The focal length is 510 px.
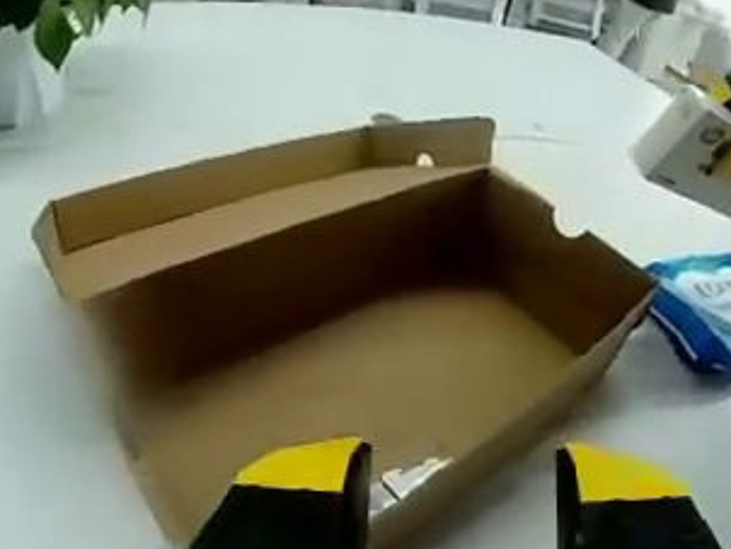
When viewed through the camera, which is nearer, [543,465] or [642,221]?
[543,465]

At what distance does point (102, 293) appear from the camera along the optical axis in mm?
225

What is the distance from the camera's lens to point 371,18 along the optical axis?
3.142 feet

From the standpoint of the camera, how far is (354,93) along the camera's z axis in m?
0.646

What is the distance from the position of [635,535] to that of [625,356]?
0.317 metres

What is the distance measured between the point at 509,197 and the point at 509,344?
4.11 inches

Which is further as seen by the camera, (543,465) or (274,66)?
(274,66)

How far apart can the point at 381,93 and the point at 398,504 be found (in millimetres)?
580

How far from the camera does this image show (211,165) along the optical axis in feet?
1.281

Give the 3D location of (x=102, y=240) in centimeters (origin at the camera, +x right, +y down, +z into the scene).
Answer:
(-20.0, -1.9, 34.9)

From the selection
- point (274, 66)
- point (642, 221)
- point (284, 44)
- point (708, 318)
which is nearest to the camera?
point (708, 318)

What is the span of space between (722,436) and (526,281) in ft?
0.630

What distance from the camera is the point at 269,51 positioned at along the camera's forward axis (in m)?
0.732

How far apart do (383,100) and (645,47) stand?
318.7 cm

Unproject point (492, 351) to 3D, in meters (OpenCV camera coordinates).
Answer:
(0.085, 0.054, 0.337)

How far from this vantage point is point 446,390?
31.2 centimetres

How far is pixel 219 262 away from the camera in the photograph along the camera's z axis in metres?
0.261

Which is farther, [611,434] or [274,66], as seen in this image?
[274,66]

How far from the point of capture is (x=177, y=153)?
1.601 feet

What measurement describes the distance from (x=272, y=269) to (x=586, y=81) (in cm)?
82.7

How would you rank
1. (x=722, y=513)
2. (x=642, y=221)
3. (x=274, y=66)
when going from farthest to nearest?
(x=274, y=66) > (x=642, y=221) > (x=722, y=513)

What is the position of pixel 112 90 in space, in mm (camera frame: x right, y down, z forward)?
(-343, -223, 581)

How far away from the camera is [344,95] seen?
2.087 ft
